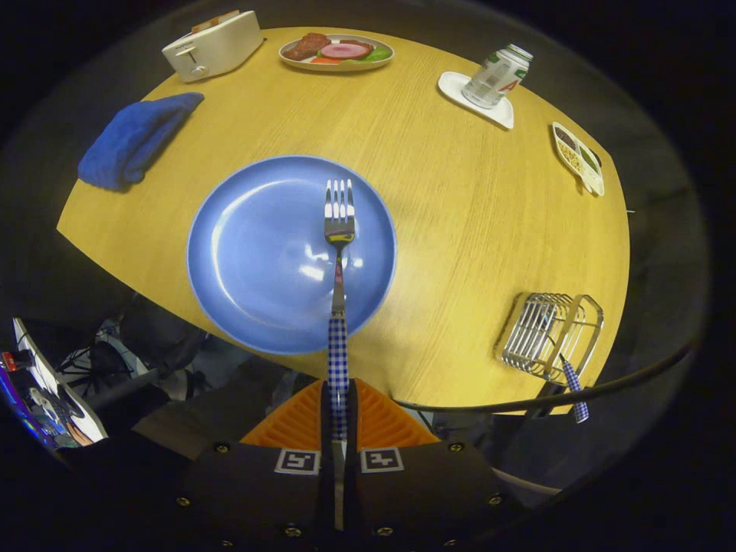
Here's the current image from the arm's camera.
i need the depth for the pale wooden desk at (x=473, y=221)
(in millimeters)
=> About 281 millimeters.
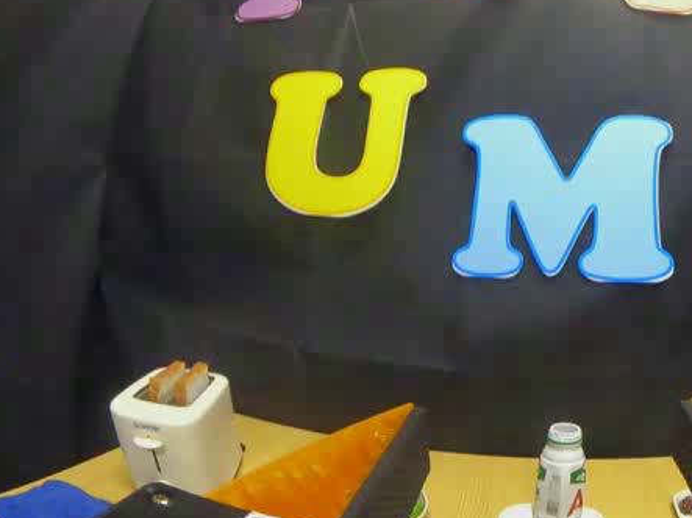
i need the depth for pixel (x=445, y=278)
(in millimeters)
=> About 806 millimeters.
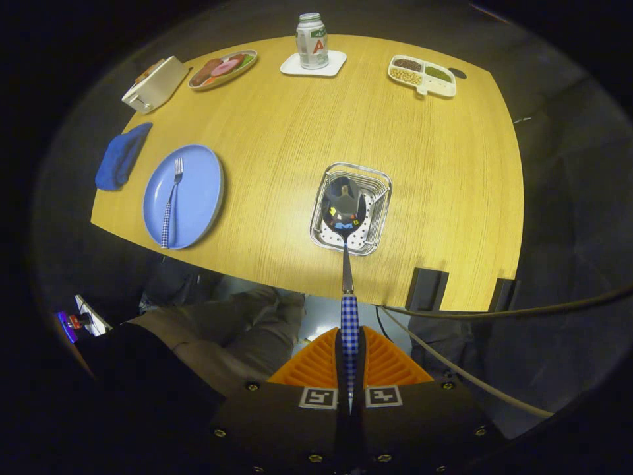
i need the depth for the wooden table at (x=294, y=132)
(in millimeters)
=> About 340 millimeters.
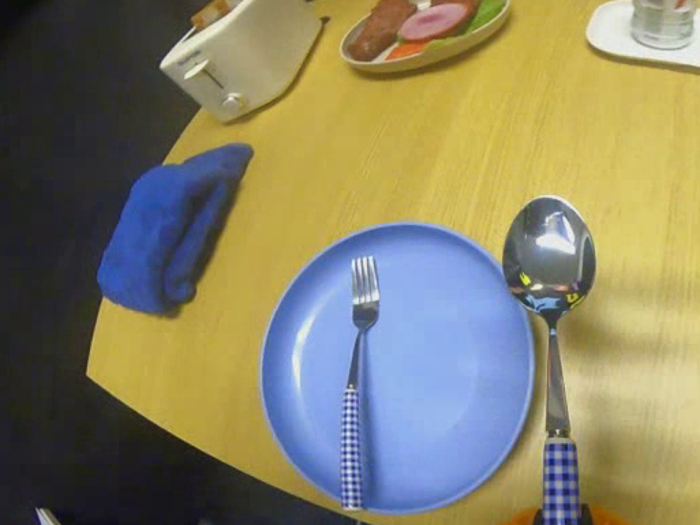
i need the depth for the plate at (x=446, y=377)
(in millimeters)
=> About 286 millimeters.
